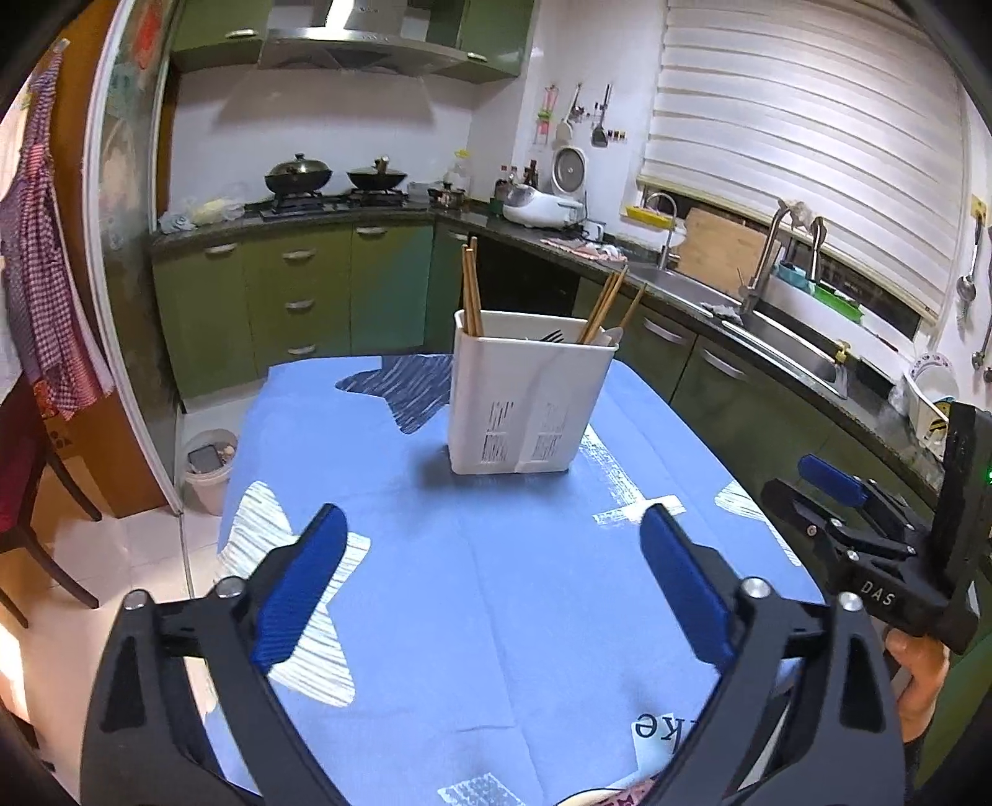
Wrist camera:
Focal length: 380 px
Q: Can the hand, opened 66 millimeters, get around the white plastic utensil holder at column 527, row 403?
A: No
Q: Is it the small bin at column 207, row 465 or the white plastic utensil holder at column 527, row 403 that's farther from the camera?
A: The small bin
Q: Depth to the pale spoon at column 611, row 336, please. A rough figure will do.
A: Approximately 337 millimeters
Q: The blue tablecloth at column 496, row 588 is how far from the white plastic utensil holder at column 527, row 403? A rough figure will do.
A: Approximately 163 millimeters
